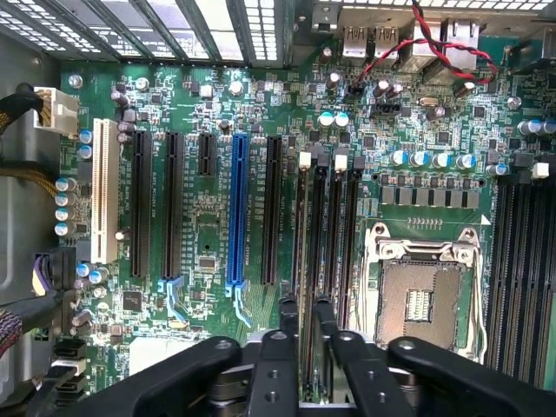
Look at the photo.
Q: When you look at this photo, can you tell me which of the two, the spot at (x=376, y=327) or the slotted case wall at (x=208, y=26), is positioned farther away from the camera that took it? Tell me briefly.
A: The spot at (x=376, y=327) is further.
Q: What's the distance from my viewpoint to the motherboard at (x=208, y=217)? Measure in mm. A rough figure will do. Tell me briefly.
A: Depth: 215 mm.
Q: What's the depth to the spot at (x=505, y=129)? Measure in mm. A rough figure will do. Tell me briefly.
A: Estimated at 208 mm.
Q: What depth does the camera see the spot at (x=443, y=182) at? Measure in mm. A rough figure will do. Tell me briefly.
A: That's 210 mm.
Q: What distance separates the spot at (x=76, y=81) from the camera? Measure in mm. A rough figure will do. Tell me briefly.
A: The spot at (x=76, y=81) sits about 209 mm away.
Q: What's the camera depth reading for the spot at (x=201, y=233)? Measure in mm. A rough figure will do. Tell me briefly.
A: It's about 216 mm away.
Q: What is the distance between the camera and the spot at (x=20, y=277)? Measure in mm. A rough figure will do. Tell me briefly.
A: I'd estimate 196 mm.
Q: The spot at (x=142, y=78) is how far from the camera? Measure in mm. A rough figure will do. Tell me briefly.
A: I'd say 209 mm.
